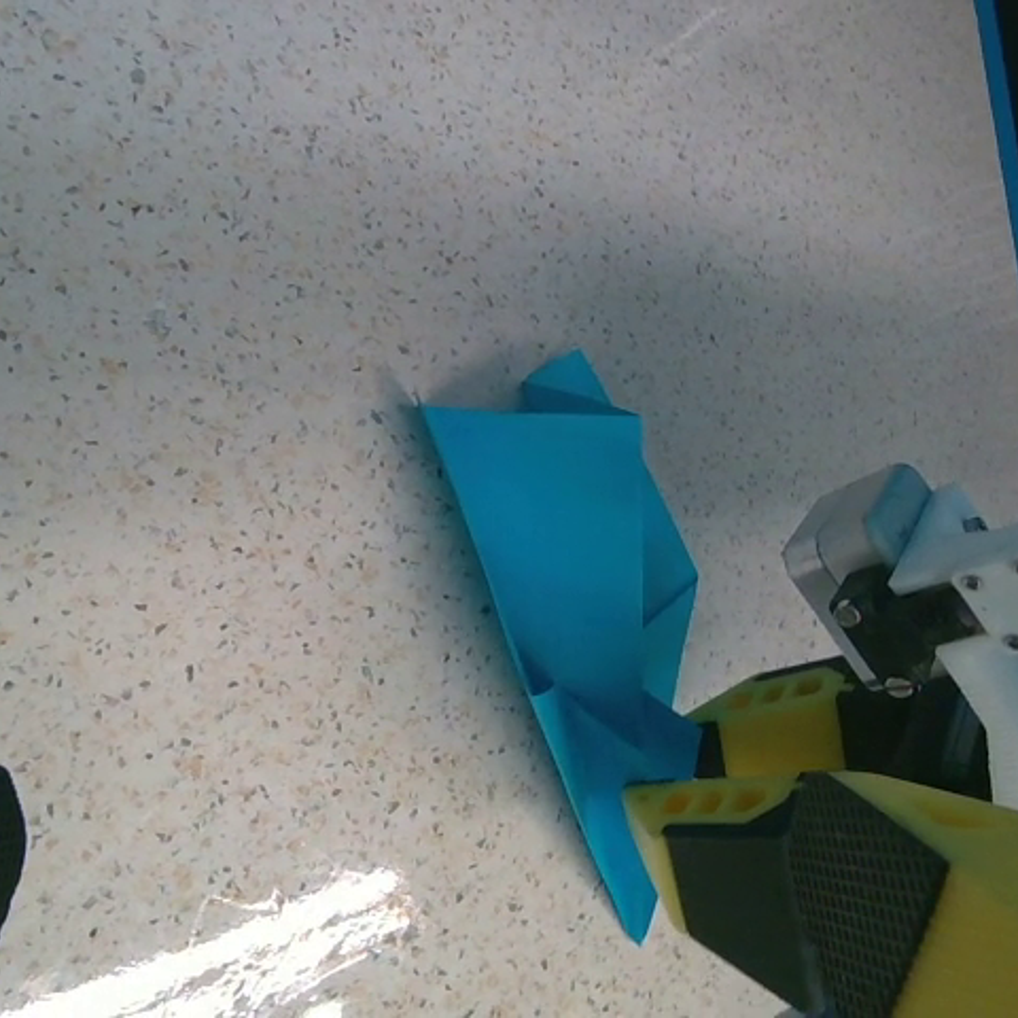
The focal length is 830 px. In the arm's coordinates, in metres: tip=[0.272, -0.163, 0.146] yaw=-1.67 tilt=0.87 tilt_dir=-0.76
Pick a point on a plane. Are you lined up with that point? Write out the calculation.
Plane: pixel (563, 531)
Going straight down, the gripper lands at: (83, 722)
Gap right in the picture ≈ 0.145 m
Gap up in the picture ≈ 0.059 m
Picture right, in the arm's axes = (cos(yaw), sin(yaw)) = (cos(-1.67), sin(-1.67)) = (-0.099, -0.995)
Picture up, in the arm's axes = (-sin(yaw), cos(yaw)) = (0.995, -0.099)
Move = gap right * picture right + gap up * picture up = 0.145 * (-0.099, -0.995) + 0.059 * (0.995, -0.099) = (0.044, -0.150) m
Target = tip + move = (0.272, -0.163) + (0.044, -0.150) = (0.316, -0.313) m
Length of the move = sqrt(0.044^2 + (-0.150)^2) = 0.156 m
Lined up (within 0.02 m)? 0.156 >= 0.02, so no
